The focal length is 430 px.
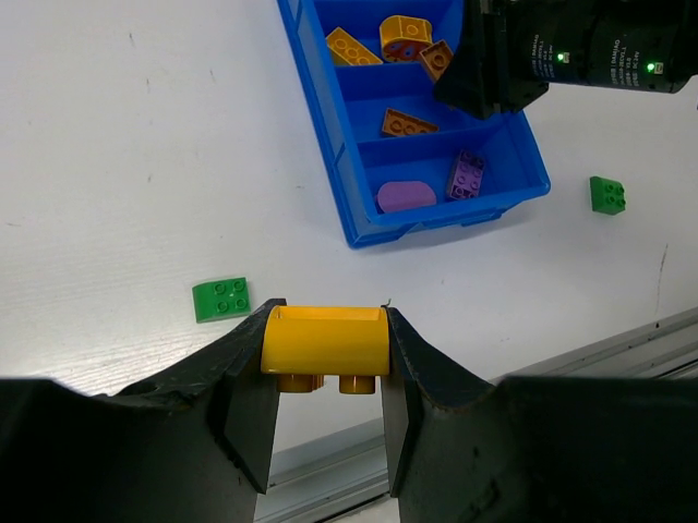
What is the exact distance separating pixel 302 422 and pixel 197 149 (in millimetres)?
279

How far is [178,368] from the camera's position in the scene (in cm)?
8.7

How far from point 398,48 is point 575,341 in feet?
1.26

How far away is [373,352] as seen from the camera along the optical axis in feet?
0.36

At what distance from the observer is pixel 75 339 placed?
352mm

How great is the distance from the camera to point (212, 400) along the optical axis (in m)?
0.07

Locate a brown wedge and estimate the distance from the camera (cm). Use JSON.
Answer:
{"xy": [408, 122], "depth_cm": 48.1}

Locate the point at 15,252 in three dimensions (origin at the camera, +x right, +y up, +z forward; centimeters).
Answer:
(-28.1, 1.1, 35.7)

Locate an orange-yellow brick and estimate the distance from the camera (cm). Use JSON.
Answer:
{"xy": [326, 337], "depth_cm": 11.0}

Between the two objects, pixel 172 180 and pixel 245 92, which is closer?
pixel 172 180

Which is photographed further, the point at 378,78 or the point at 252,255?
the point at 378,78

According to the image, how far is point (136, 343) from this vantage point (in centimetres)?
36.3

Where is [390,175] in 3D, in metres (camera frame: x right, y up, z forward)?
(0.046, 0.097, 0.466)

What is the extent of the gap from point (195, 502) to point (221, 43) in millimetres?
493

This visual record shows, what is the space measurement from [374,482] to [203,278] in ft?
0.80

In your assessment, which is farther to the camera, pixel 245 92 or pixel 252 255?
pixel 245 92

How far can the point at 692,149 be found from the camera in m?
0.61

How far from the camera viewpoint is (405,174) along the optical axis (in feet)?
1.54

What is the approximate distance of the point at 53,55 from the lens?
0.41m
